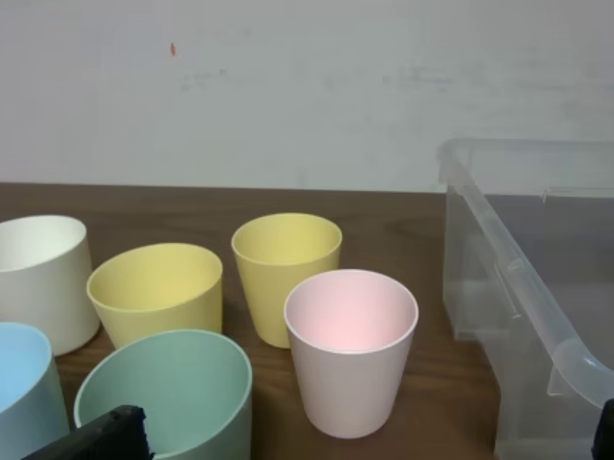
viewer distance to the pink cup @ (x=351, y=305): 30.4 centimeters
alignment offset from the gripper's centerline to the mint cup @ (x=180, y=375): left: 9.7 centimeters / down: 9.4 centimeters
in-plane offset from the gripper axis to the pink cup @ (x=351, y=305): left: 0.7 centimeters / down: 8.7 centimeters
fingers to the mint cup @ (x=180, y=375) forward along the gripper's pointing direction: 12.9 centimeters
